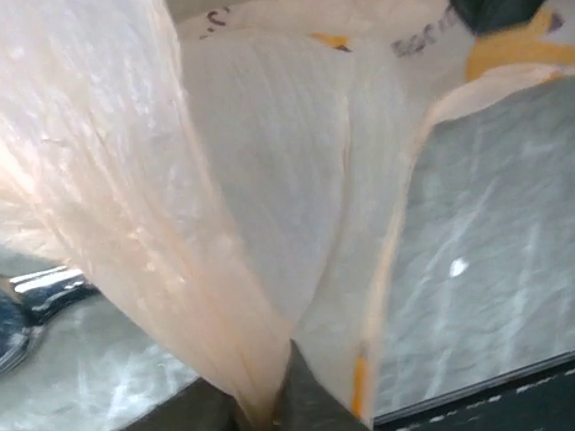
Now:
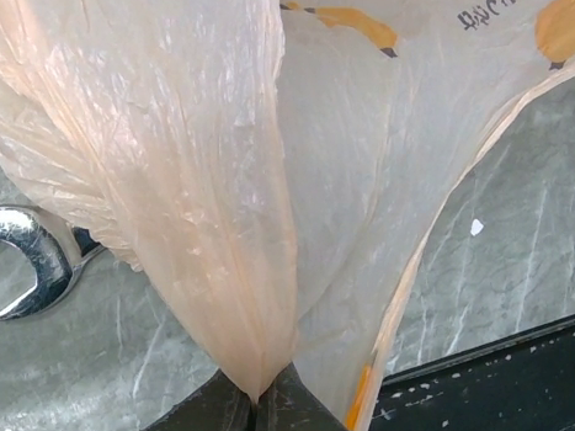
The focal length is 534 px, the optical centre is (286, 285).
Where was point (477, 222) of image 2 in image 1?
[458, 262]
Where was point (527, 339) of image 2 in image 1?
[518, 377]
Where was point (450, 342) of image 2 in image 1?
[429, 386]
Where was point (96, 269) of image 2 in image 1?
[57, 330]
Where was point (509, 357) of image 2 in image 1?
[495, 398]
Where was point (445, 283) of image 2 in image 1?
[423, 327]
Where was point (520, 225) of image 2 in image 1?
[507, 263]
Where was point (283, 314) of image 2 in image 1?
moved
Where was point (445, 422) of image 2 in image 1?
out of view
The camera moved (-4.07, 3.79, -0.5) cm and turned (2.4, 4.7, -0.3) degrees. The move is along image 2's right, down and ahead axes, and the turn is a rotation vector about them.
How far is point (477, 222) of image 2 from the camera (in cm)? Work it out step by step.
Same point in image 1: (458, 262)
Lens distortion: small
Corrected for the turn = (458, 262) rotated by (-2.4, -4.7, 0.3) degrees = (411, 285)
Shift in x = 411 - 477 = -66 px
Pixels from centre = 411 - 286 = 125 px
Depth = (focal length · move right - pixels from centre · move ahead) / shift = (534 · (-4.07) - 125 · (-0.5)) / (-66) = (-2173.38 - (-62.5)) / (-66) = -2110.88 / (-66) = 32.0 cm
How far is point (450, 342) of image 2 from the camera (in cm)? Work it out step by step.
Same point in image 1: (429, 386)
Lens distortion: small
Corrected for the turn = (429, 386) rotated by (-2.4, -4.7, 0.3) degrees = (383, 408)
Shift in x = 383 - 450 = -67 px
Pixels from centre = 383 - 286 = 97 px
Depth = (focal length · move right - pixels from centre · move ahead) / shift = (534 · (-4.07) - 97 · (-0.5)) / (-67) = (-2173.38 - (-48.5)) / (-67) = -2124.88 / (-67) = 31.7 cm
